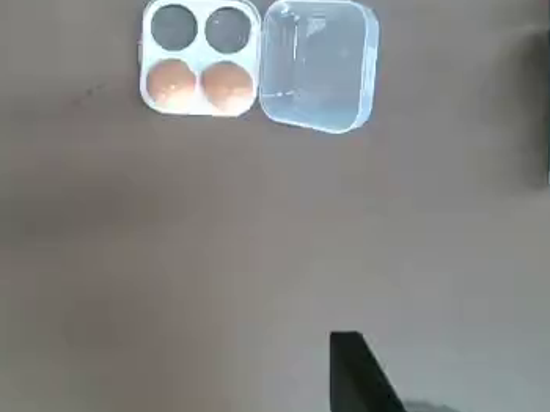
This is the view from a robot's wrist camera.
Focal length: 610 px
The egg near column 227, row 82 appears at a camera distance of 51.0 centimeters.
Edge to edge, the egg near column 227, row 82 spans 4.7 centimeters.
